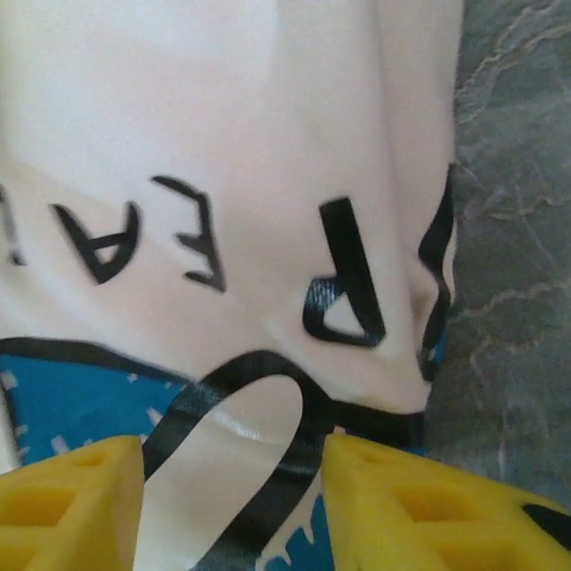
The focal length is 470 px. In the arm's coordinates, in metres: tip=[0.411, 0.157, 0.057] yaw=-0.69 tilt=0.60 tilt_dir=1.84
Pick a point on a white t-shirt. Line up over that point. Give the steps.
White t-shirt: pixel (175, 238)
Where the gripper would land: (250, 441)
Offset right in the picture: about -0.019 m
Offset up in the picture: about 0.044 m
Picture right, in the arm's axes = (cos(yaw), sin(yaw)) = (cos(-0.69), sin(-0.69)) = (0.771, -0.637)
Picture up, in the arm's axes = (-sin(yaw), cos(yaw)) = (0.637, 0.771)
Move = offset right * picture right + offset up * picture up = -0.019 * (0.771, -0.637) + 0.044 * (0.637, 0.771) = (0.013, 0.046) m
New position = tip + move = (0.411, 0.157) + (0.013, 0.046) = (0.424, 0.203) m
Length of the move = sqrt(0.013^2 + 0.046^2) = 0.048 m
Lined up already (within 0.02 m)? 0.048 >= 0.02, so no
